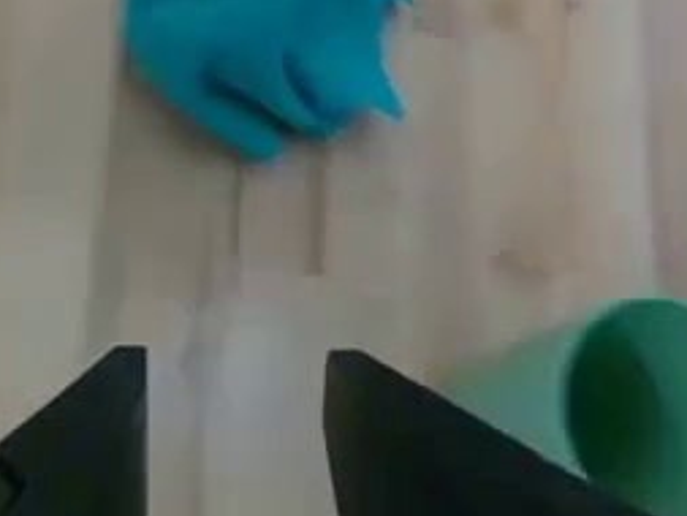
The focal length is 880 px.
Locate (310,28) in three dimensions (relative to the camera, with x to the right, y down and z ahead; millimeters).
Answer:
(-17, -109, 420)

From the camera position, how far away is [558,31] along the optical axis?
508 millimetres

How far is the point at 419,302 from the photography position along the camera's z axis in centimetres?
44.9

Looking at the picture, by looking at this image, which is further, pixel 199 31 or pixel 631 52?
pixel 631 52

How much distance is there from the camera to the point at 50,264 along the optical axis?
9.80 inches

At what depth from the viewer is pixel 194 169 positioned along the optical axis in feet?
1.38

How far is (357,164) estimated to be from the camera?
0.45 meters

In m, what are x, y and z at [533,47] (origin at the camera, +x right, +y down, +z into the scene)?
(0.099, -0.114, 0.501)

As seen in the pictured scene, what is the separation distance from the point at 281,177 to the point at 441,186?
84 mm

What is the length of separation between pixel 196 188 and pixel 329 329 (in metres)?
0.09

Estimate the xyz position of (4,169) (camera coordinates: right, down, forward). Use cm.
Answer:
(-10.1, -2.6, 24.9)

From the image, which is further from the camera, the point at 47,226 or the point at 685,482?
the point at 685,482

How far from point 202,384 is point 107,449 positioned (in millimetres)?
335

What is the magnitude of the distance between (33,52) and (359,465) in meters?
0.21

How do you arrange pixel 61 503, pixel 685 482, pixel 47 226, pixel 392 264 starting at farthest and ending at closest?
pixel 392 264
pixel 685 482
pixel 47 226
pixel 61 503

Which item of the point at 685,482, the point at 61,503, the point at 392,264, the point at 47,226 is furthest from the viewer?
the point at 392,264

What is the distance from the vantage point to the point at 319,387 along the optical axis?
0.42m

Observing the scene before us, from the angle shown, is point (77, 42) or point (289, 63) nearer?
point (77, 42)

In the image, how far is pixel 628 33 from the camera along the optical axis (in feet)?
1.72

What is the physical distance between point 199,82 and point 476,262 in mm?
168

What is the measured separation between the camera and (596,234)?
49.0 centimetres

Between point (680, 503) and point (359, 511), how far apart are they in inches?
11.59

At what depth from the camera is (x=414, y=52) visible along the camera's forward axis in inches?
18.72
